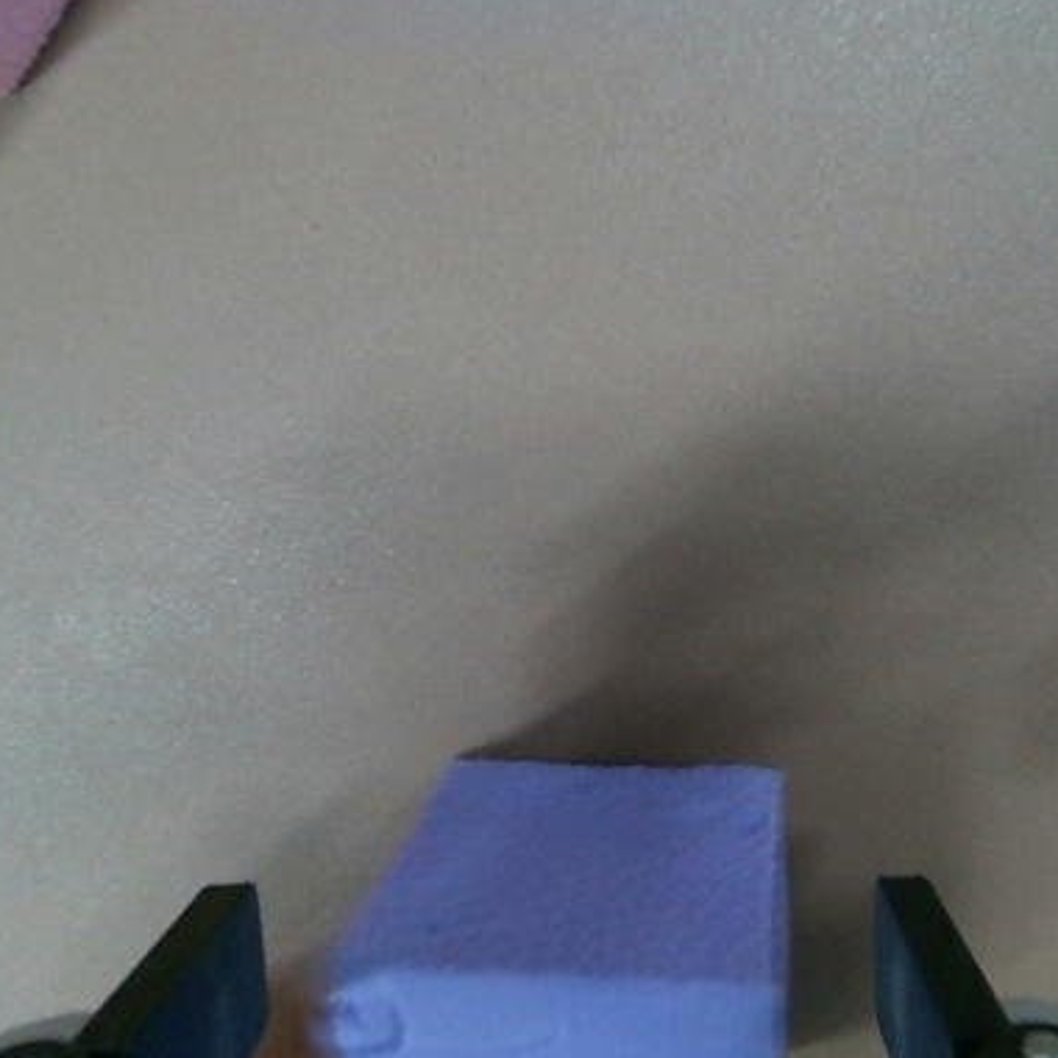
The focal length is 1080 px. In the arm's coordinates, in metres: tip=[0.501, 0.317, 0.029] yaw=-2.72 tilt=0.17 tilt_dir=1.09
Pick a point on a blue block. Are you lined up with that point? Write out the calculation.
Blue block: at (561, 989)
Where the gripper would land: (573, 897)
Gap right in the image ≈ 0.005 m
Gap up in the image ≈ 0.009 m (measured parallel to the ground, though from here the point appears below the landing spot)
Image right, in the arm's axes = (cos(yaw), sin(yaw)) = (cos(-2.72), sin(-2.72)) = (-0.912, -0.409)
Image up, in the arm's axes = (-sin(yaw), cos(yaw)) = (0.409, -0.912)
Move = gap right * image right + gap up * image up = 0.005 * (-0.912, -0.409) + 0.009 * (0.409, -0.912) = (-0.001, -0.010) m
Target = tip + move = (0.501, 0.317) + (-0.001, -0.010) = (0.500, 0.307) m
Distance to move = sqrt((-0.001)^2 + (-0.010)^2) = 0.010 m
Lined up (within 0.02 m)? 0.010 < 0.02, so yes
